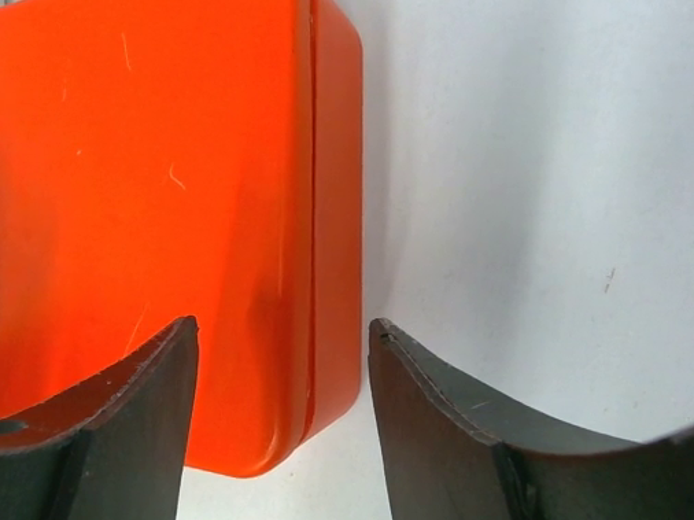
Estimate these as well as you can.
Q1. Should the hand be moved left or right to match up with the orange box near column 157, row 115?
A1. left

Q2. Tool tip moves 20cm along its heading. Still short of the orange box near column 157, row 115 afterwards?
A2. no

